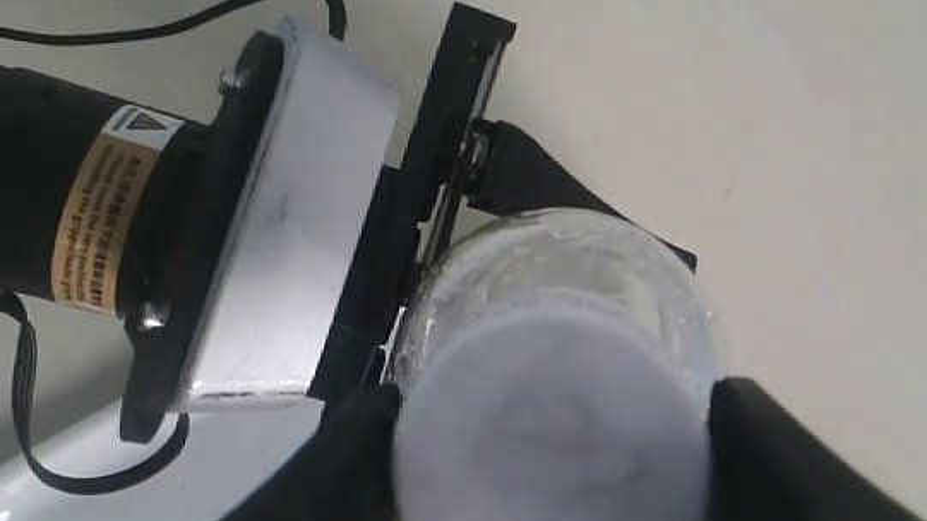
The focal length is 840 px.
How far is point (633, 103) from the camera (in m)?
0.360
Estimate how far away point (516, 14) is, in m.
0.366
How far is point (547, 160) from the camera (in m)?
0.229
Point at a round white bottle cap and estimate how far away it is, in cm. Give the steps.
Location: (549, 491)
Opposite edges: (394, 467), (708, 467)
Span in pixels = 708 - 394 = 314 px
Physical span ~ 3.8 cm
Depth = focal length * physical span / span in pixels = 840 * 3.8 / 314 = 10.2 cm
